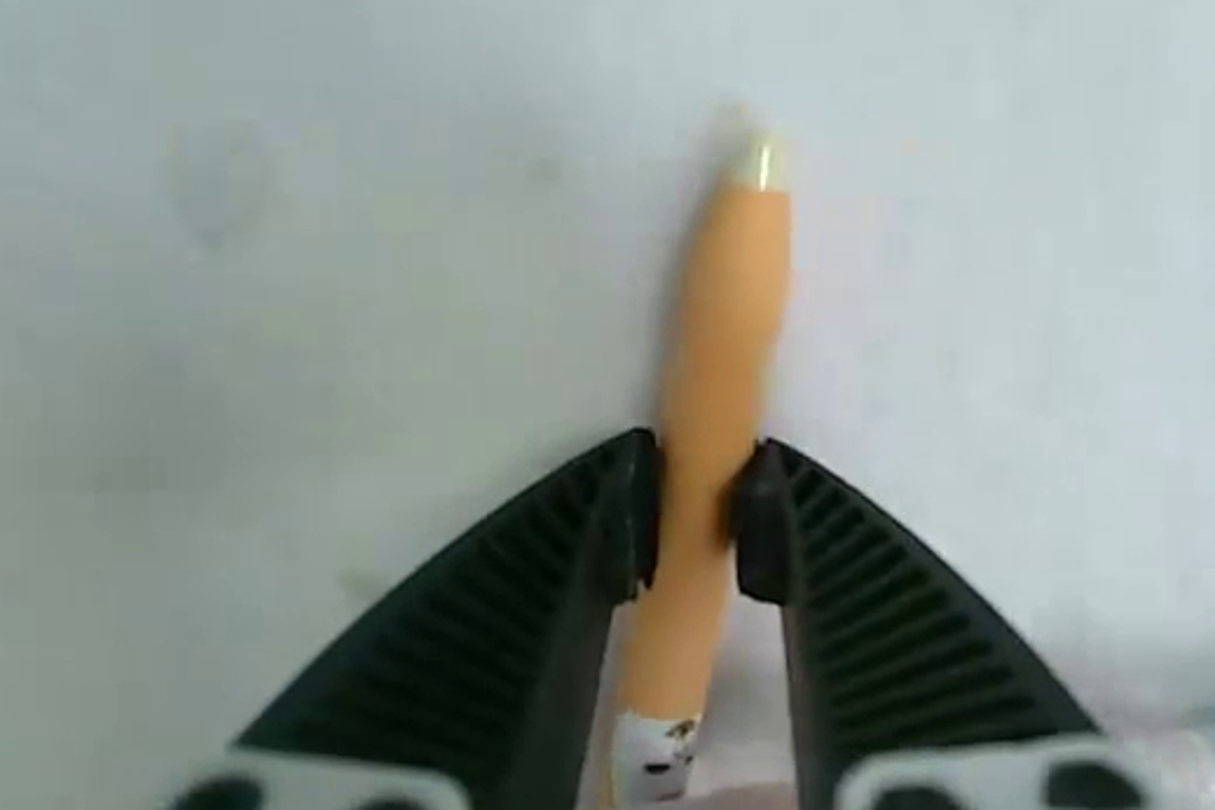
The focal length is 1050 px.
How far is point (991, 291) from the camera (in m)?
0.126
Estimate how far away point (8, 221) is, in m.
0.128
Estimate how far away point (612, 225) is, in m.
0.125
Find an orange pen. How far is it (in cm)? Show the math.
Pixel: (724, 331)
Edge pixels: (642, 796), (759, 137)
Apparent span = sqrt((759 - 642)^2 + (796 - 137)^2) = 669 px
Physical span ≈ 8.4 cm
Depth = focal length * physical span / apparent span = 1050 * 8.4 / 669 = 13.2 cm
